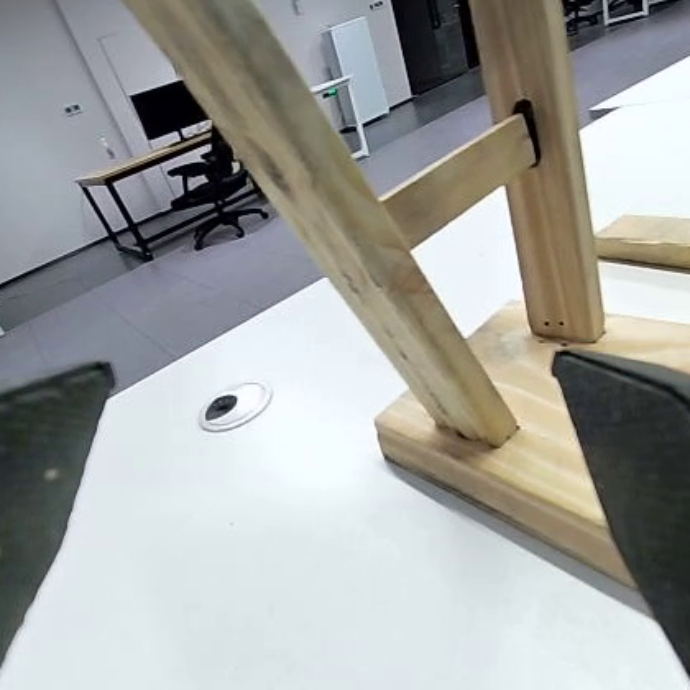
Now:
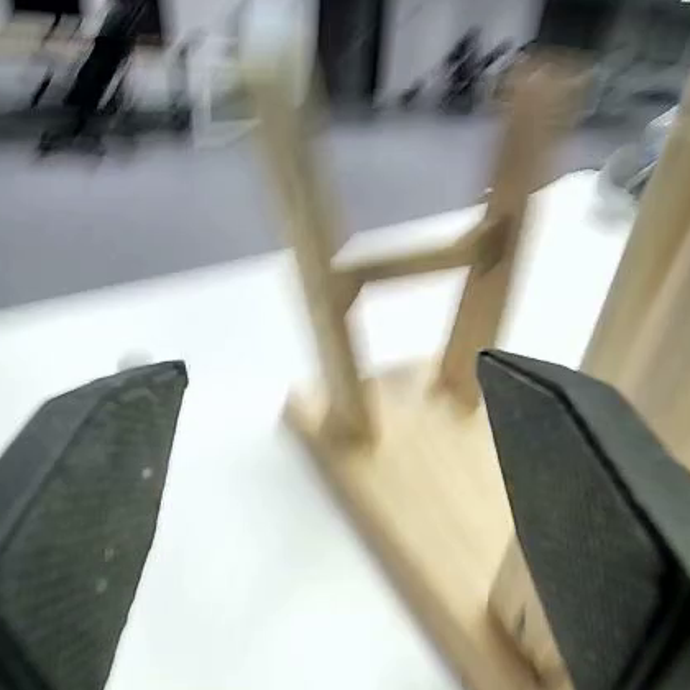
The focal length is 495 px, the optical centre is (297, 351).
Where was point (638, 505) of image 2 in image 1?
on the gripper
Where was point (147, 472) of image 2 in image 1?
on the gripper
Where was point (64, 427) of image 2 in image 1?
on the gripper
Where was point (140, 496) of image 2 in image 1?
on the gripper
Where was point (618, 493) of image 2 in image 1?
on the gripper
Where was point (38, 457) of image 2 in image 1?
on the gripper
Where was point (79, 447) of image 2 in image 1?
on the gripper
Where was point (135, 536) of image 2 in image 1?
on the gripper
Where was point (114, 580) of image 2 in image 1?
on the gripper
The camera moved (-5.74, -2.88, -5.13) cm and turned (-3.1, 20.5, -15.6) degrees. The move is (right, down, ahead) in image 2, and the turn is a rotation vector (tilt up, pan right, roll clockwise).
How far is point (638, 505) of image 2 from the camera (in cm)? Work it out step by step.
Same point in image 1: it moves with the camera, so can't triangulate
Estimated depth ≈ 5.4 cm
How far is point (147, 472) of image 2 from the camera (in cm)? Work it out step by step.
Same point in image 1: it moves with the camera, so can't triangulate
Estimated depth ≈ 8.4 cm
